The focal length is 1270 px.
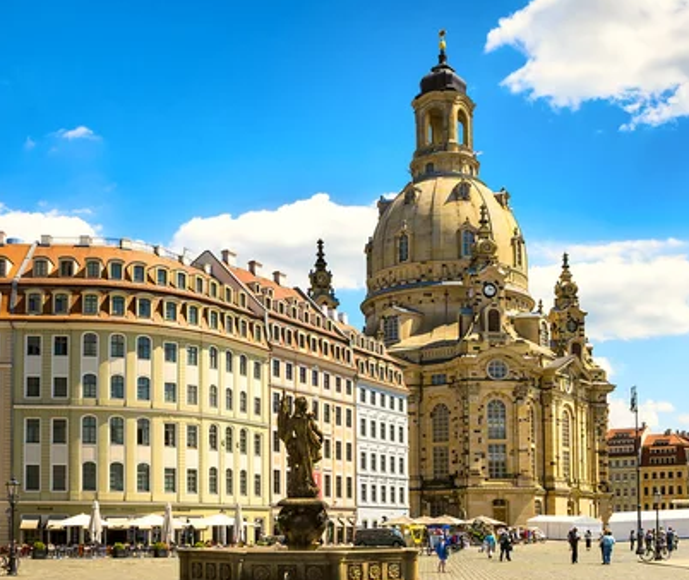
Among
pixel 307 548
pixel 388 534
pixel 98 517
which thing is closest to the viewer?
pixel 307 548

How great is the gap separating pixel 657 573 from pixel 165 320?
1437 inches

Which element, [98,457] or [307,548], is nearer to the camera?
[307,548]

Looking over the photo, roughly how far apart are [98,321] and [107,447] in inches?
291

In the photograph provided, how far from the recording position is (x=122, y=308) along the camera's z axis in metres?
76.6

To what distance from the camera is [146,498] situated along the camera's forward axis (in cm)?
7603

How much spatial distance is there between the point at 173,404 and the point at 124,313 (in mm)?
6657

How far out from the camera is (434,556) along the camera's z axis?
251ft

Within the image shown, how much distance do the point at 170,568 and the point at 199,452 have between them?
25996 mm

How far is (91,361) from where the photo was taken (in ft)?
248

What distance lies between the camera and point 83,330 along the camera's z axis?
7551cm

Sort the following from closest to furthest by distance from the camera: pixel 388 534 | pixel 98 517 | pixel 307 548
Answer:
1. pixel 307 548
2. pixel 388 534
3. pixel 98 517

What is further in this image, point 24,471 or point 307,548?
point 24,471

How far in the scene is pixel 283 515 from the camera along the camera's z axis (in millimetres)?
33225

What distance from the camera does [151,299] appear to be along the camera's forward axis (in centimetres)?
7797

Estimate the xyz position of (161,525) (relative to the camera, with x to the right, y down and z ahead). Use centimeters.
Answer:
(-1037, 1340, 7242)

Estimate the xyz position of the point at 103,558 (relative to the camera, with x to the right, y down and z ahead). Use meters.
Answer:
(-12.70, 14.16, 67.30)

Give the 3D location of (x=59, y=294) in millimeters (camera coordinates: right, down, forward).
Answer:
(-16930, 258, 75876)

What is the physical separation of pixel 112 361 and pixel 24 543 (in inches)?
455

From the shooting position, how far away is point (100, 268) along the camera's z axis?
77.3 metres

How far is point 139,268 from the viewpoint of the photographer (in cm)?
7856

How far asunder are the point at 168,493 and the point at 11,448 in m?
9.90

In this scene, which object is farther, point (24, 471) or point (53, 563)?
point (24, 471)
